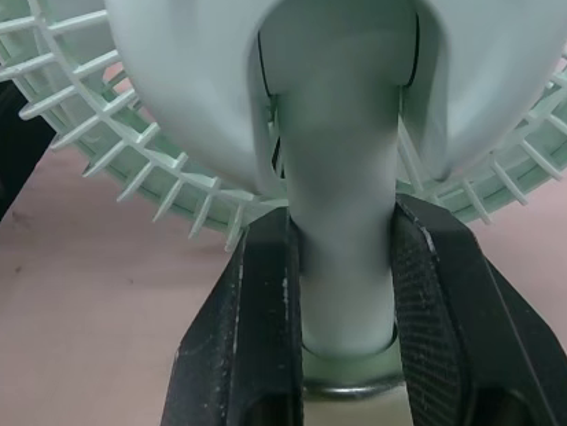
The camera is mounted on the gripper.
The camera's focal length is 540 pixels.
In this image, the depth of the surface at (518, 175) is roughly 109 millimetres.
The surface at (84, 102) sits 97 millimetres from the camera.
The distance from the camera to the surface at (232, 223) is 115 millimetres.
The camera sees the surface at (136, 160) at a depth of 106 millimetres.
